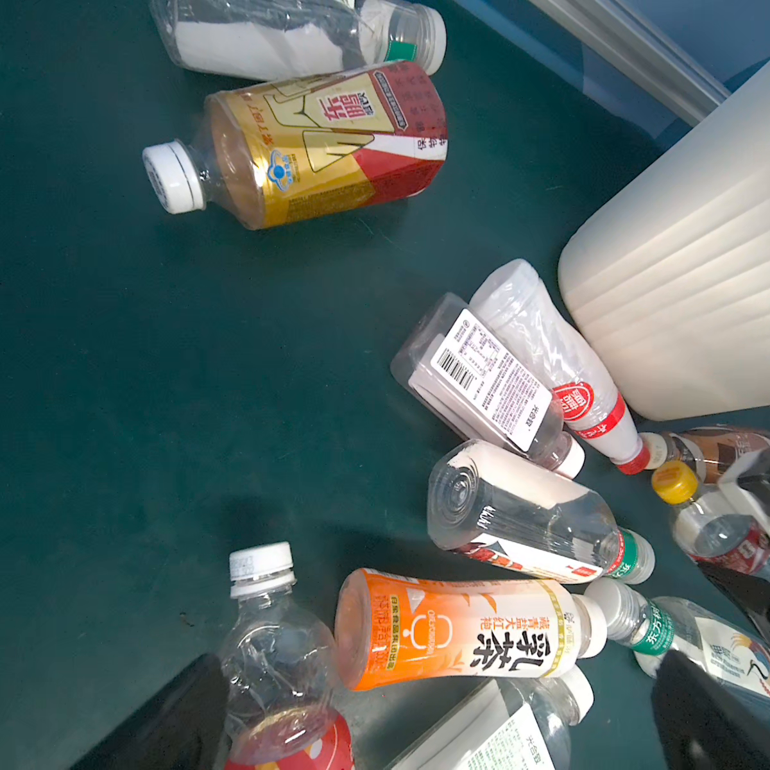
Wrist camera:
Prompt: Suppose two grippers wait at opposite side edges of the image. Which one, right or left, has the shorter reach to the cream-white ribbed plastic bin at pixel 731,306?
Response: right

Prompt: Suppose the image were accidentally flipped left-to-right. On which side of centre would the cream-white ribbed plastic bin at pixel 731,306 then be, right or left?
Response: left

